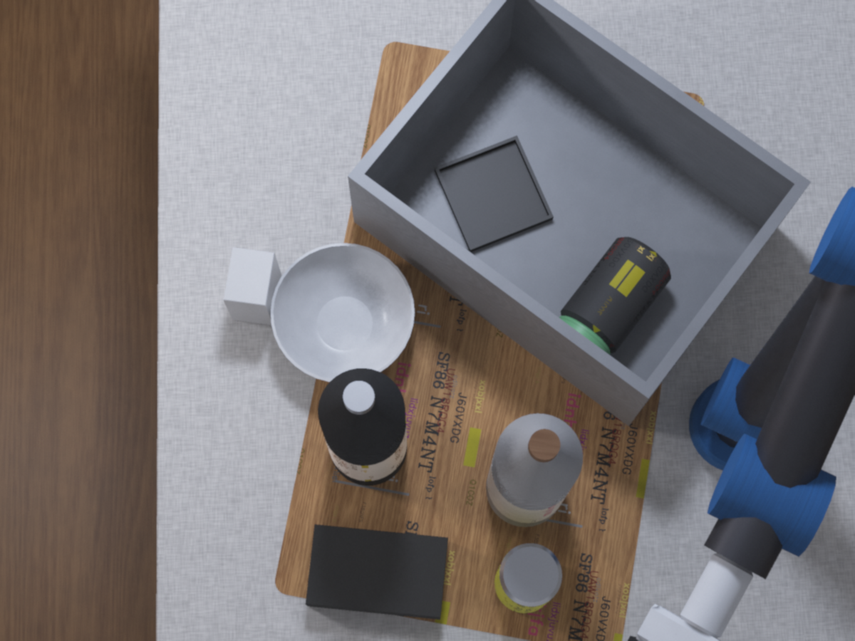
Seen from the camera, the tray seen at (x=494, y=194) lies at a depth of one hundred ninety-five centimetres.
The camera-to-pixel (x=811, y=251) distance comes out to one hundred ninety-four centimetres.
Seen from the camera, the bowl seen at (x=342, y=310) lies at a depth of one hundred ninety-two centimetres.
